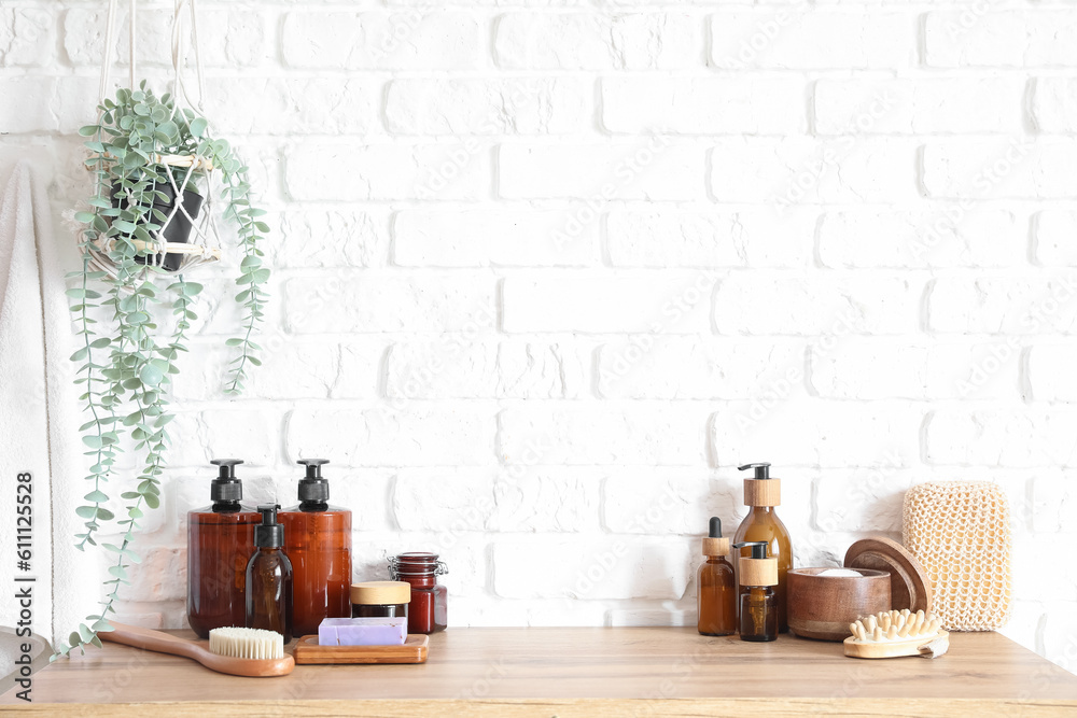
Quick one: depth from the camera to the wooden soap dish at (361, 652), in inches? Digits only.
48.6
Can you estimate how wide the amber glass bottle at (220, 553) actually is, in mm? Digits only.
68
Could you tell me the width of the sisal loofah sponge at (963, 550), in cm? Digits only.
10.5
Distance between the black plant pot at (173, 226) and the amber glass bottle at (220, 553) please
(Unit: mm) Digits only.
356
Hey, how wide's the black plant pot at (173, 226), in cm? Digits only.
9.3
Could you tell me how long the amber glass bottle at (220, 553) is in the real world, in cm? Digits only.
19.4
